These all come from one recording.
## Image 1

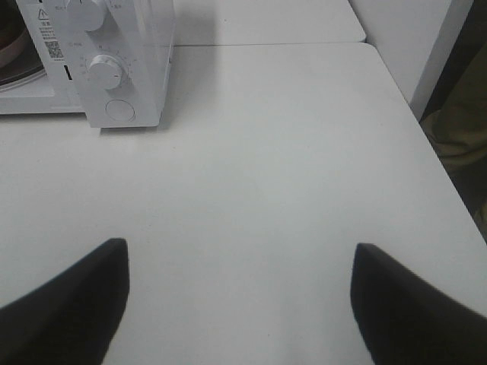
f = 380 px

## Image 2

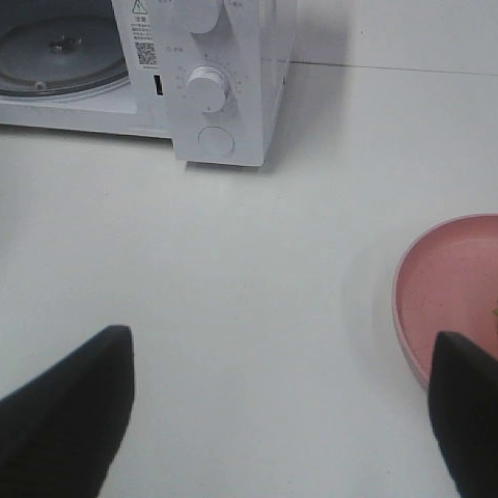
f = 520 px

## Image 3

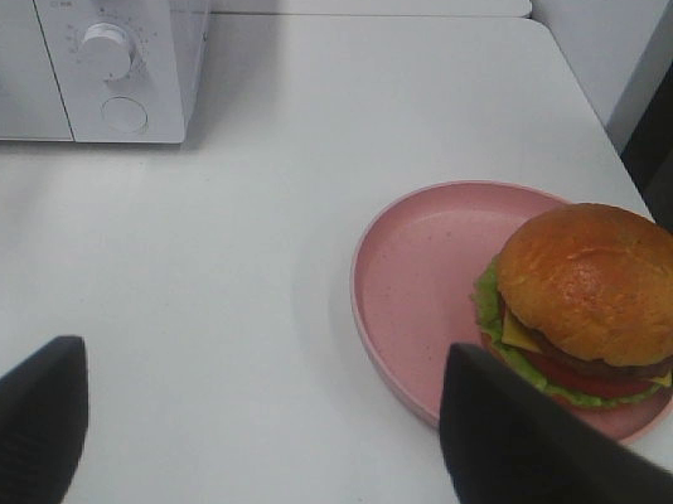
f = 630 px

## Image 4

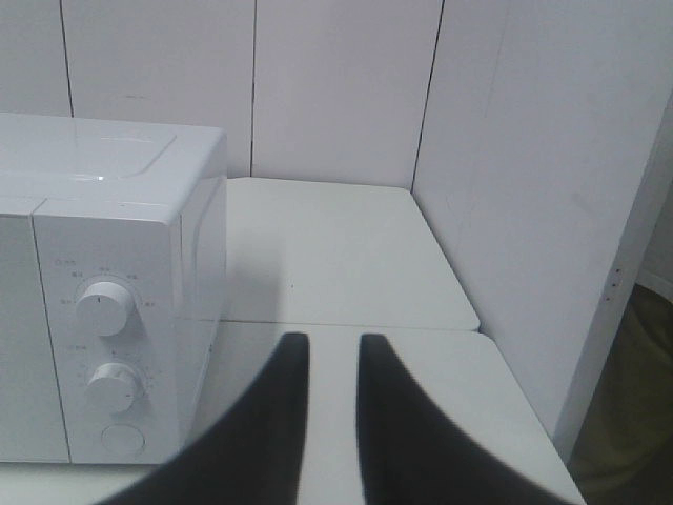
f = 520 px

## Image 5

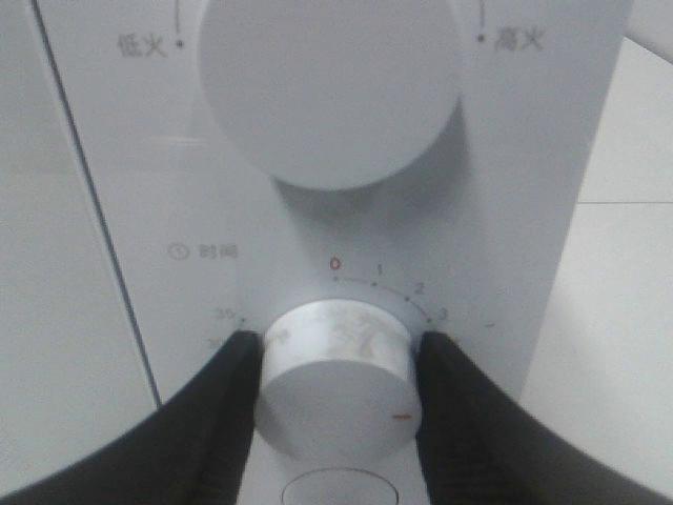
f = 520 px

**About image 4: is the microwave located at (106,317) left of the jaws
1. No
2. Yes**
2. Yes

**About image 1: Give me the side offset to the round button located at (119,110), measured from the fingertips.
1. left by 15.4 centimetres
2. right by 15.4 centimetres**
1. left by 15.4 centimetres

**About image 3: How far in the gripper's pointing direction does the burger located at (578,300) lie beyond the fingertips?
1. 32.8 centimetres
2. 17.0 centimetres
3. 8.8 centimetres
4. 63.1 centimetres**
2. 17.0 centimetres

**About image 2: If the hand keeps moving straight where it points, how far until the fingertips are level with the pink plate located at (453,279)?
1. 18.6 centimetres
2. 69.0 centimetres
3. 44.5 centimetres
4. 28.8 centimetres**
4. 28.8 centimetres

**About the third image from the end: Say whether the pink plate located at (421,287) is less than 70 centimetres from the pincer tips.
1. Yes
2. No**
1. Yes

